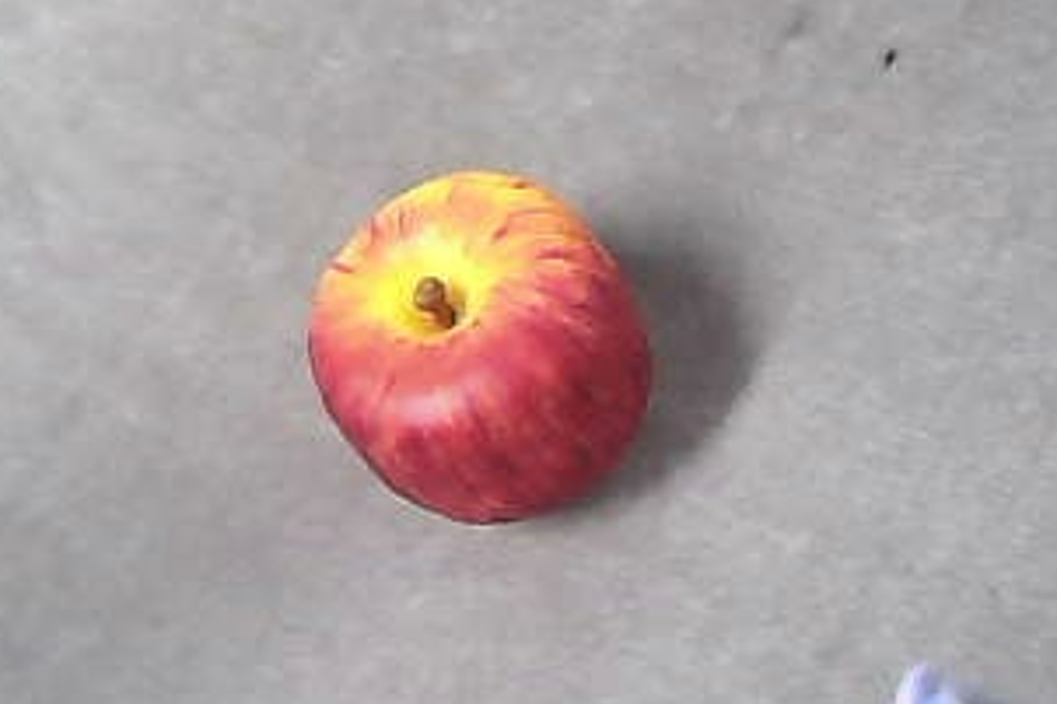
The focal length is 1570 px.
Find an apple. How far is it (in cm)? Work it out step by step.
Position in the image: (481, 341)
Opposite edges: (372, 218), (596, 487)
Size in the image = √((596 - 372)² + (487 - 218)²) = 350 px
Physical size ≈ 7.5 cm
Depth = focal length × physical size / size in the image = 1570 × 7.5 / 350 = 33.6 cm
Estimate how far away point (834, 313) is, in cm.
36.2
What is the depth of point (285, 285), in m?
0.413
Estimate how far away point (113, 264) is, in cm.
43.4
